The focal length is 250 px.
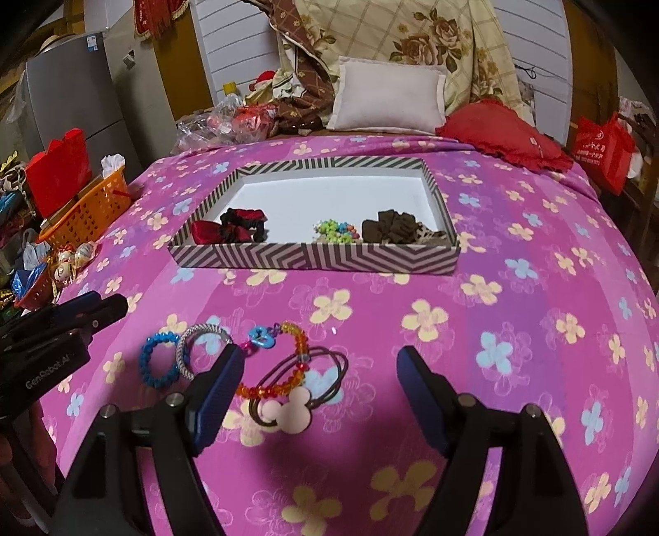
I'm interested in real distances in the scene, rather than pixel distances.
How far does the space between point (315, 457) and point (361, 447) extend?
31mm

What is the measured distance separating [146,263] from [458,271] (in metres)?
0.420

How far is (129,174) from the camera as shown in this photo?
3.516ft

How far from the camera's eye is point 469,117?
0.515 m

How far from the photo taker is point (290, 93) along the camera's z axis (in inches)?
29.71

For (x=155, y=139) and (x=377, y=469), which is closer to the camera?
(x=377, y=469)

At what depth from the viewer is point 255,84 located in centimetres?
87.8

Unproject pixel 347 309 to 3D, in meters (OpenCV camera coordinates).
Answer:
(0.026, 0.024, 0.220)

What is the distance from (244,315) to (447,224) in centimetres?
22.5

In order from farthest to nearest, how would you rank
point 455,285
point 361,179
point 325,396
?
1. point 361,179
2. point 455,285
3. point 325,396

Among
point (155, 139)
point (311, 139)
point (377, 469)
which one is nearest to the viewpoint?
point (377, 469)

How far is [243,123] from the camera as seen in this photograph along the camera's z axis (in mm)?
783

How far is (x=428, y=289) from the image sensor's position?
220 millimetres

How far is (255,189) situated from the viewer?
16.26 inches

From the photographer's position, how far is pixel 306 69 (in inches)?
27.24

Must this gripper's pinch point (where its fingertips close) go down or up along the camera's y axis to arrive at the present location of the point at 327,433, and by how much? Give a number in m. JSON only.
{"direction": "down", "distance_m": 0.066}

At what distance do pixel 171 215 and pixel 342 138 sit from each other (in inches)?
16.69

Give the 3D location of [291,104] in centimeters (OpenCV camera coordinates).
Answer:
(-9.9, -65.6, 75.8)

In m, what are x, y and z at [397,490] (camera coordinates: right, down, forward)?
(0.050, 0.132, 0.113)

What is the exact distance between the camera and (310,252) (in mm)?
236

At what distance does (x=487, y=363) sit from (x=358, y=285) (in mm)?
138

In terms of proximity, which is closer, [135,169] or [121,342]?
[121,342]

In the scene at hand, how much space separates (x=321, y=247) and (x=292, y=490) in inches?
7.87

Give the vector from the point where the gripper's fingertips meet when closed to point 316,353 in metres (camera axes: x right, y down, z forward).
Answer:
(-0.002, 0.020, 0.063)

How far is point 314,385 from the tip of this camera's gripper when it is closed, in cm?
6.2

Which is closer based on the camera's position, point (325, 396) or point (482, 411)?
point (482, 411)

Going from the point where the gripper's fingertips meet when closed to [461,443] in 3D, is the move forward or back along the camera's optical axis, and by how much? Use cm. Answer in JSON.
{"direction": "back", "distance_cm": 7.8}
